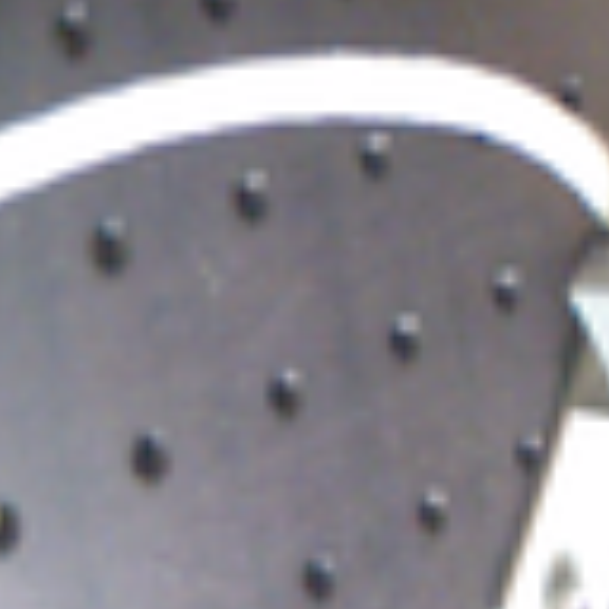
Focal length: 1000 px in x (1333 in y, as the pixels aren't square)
Question: Say which is more distant from the camera: the spot at (128, 61) or the spot at (509, 356).
A. the spot at (509, 356) B. the spot at (128, 61)
Answer: A

Question: So how far away from us is the spot at (118, 118) in this picture?
A. 0.123 m B. 0.255 m
Answer: A

Question: What's the z-distance of the spot at (442, 451) from the camera?
A. 0.116 m B. 0.077 m C. 0.174 m
Answer: C

Question: What's the front-to-back distance from the spot at (71, 451) to the spot at (423, 499), relative to the camera?
A. 0.035 m B. 0.019 m
Answer: A

Question: Tell me how far into the scene the spot at (80, 575) sits, measured from the camera.
A. 0.140 m B. 0.303 m C. 0.065 m
Answer: A

